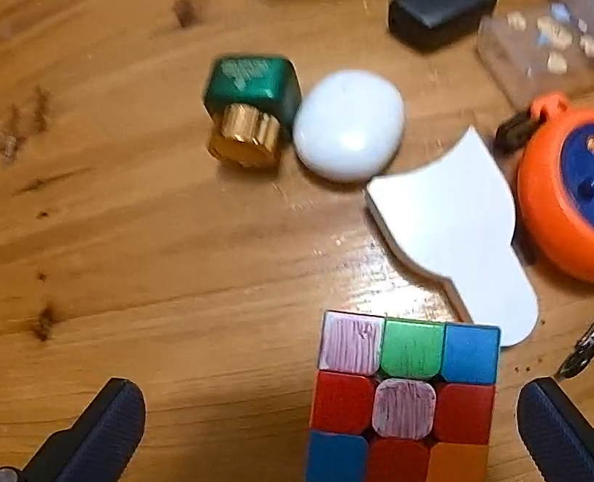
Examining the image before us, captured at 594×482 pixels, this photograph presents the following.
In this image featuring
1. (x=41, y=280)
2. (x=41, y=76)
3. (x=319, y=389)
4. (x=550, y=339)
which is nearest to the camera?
(x=319, y=389)

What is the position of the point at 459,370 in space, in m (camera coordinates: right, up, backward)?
(0.046, -0.037, -0.119)

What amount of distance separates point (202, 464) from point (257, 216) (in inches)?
4.43

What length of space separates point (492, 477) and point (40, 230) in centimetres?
25.3

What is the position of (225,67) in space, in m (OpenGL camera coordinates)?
(-0.031, 0.074, -0.180)

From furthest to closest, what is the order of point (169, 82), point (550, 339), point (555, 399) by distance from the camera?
point (169, 82), point (550, 339), point (555, 399)

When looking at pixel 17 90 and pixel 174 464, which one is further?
pixel 17 90

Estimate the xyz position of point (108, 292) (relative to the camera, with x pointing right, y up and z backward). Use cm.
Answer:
(-9.1, -2.4, -20.2)

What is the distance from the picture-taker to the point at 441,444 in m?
0.114

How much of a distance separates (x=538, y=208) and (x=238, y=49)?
0.172 meters

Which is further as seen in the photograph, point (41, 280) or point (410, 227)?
point (41, 280)

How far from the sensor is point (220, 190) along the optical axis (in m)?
0.206

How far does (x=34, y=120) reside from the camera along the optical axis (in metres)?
0.243

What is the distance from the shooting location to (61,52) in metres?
0.257

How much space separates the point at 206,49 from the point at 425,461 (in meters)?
0.226

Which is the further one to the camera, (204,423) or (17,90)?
(17,90)

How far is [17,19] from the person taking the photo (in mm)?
284

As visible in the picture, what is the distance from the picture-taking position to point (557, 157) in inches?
5.92

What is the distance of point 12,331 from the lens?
0.674 feet

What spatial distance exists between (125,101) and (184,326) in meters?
0.131

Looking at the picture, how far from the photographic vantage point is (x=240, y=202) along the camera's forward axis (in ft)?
0.666

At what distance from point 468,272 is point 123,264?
154mm

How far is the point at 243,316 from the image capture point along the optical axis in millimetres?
188
